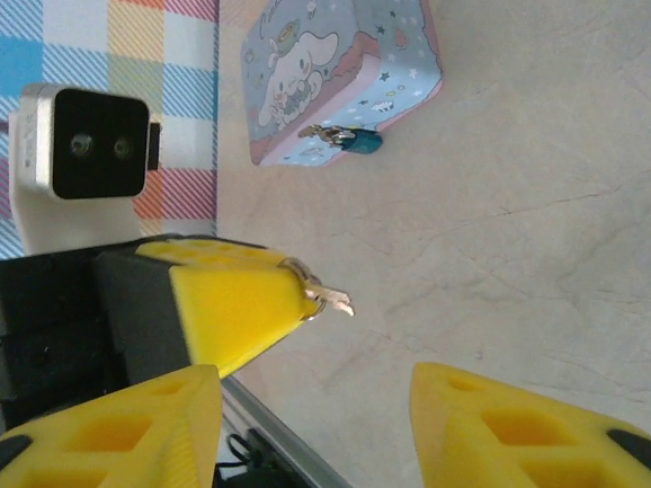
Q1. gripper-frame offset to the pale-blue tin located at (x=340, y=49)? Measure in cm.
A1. 1.9 cm right, 4.5 cm up, 23.9 cm forward

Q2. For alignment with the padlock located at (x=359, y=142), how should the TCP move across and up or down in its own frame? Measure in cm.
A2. 4.0 cm right, 3.0 cm down

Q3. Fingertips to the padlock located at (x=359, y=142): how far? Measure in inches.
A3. about 11.2 in

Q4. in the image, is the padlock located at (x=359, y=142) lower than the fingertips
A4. no

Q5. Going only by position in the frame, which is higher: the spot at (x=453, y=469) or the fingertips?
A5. the fingertips

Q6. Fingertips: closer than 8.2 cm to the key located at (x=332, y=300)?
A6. yes

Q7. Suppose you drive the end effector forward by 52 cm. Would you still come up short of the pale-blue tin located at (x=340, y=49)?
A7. no

